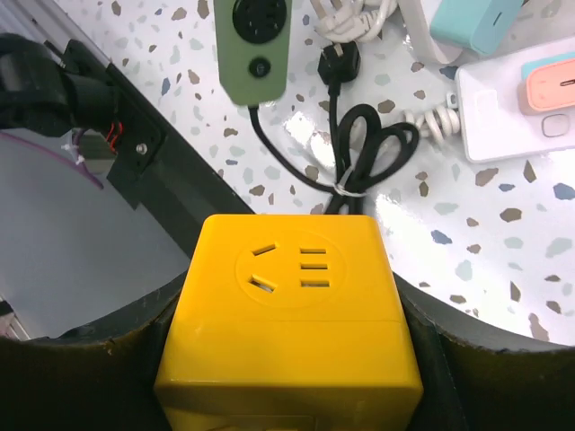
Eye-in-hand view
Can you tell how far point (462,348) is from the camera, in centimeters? 6.3
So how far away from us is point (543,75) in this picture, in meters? 0.222
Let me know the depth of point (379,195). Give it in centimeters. 34.6
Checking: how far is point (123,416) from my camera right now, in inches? 2.7
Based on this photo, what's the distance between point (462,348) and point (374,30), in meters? 0.285
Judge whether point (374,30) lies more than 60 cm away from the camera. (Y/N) N
